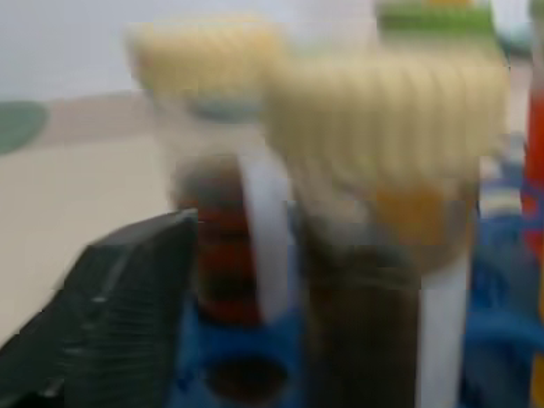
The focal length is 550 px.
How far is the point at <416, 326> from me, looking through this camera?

91 mm

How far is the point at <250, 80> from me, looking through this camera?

135 mm

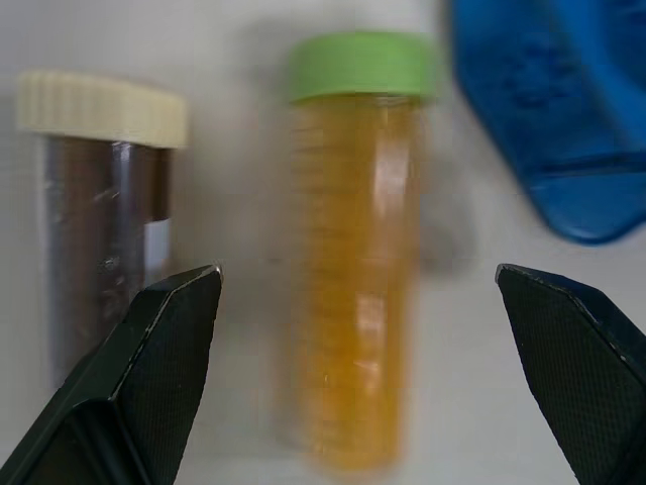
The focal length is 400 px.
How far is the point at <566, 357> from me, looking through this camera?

73 mm

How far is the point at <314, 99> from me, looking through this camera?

91 mm

